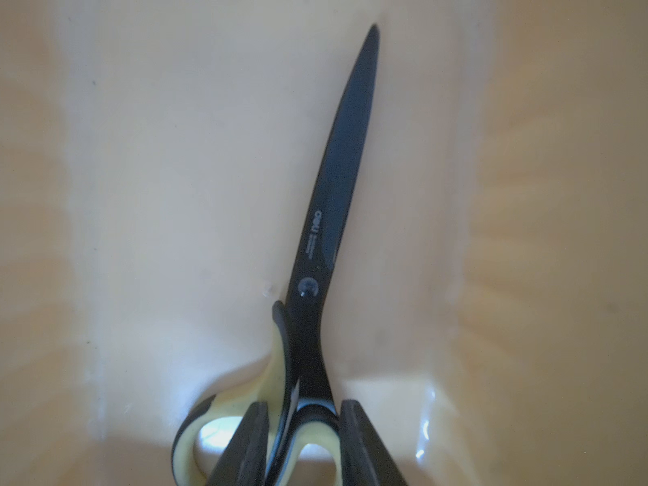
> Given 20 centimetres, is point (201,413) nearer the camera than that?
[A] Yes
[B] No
[A]
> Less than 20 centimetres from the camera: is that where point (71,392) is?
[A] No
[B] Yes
[B]
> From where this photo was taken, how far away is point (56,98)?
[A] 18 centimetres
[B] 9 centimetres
[B]
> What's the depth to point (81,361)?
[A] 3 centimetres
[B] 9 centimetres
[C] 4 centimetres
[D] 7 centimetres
[B]
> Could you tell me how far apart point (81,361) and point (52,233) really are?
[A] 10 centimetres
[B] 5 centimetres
[B]
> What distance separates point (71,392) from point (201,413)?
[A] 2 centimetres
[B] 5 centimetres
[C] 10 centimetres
[B]
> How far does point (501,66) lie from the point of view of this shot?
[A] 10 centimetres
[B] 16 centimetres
[A]
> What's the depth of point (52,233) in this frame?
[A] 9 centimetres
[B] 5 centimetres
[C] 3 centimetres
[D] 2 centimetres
[A]
